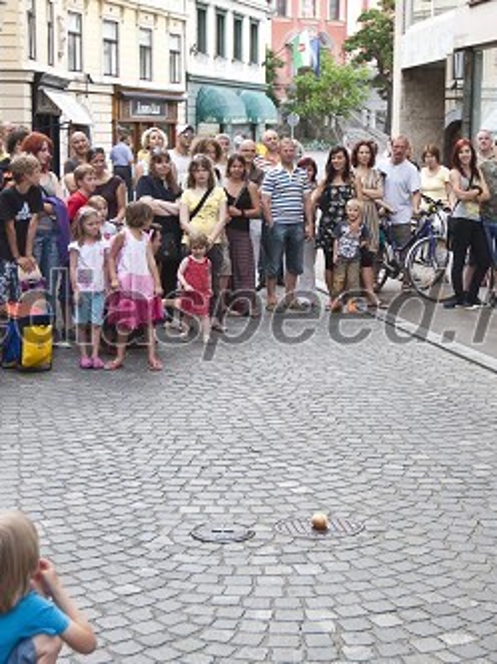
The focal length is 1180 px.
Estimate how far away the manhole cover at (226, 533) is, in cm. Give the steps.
Edge pixels: (190, 533), (254, 534)
Physical span ≈ 31.4 cm
Apparent span = √((254 - 190)² + (534 - 533)²) = 64 px
Distance = focal length · physical span / apparent span = 1180 · 31.4 / 64 = 578.9 cm
